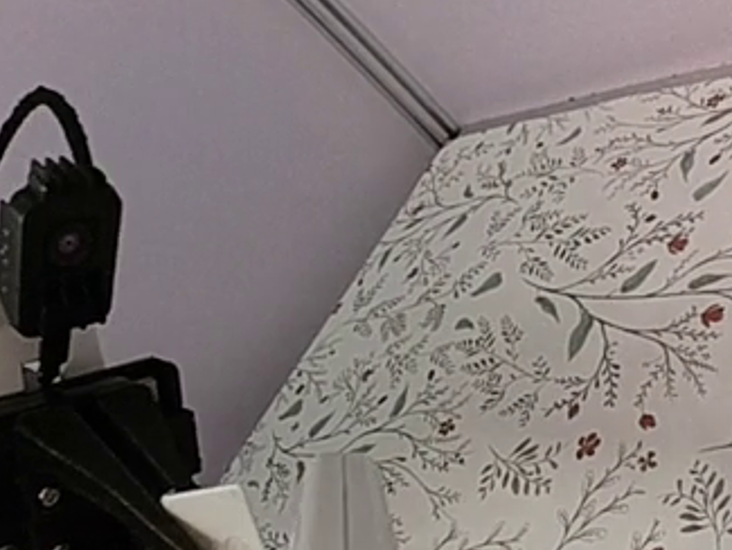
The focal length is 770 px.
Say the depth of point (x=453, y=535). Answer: 452 mm.
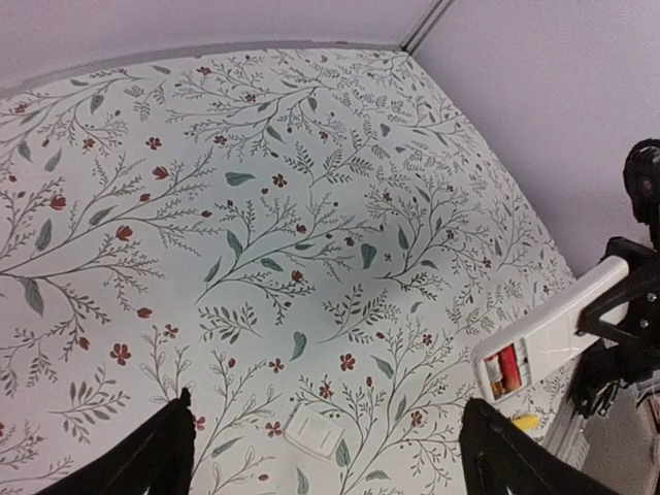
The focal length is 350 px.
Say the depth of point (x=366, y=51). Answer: 616 mm.
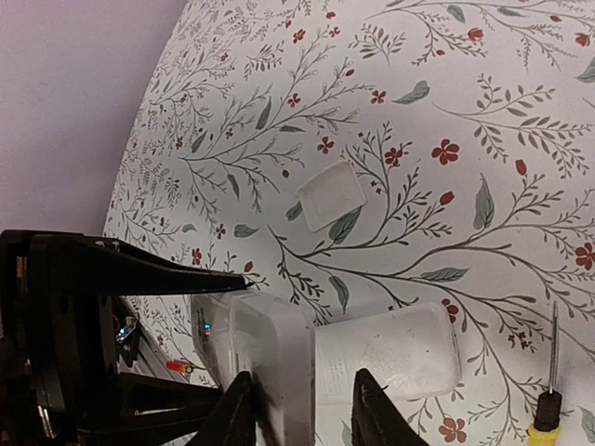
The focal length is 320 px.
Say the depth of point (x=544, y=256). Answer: 133 mm.
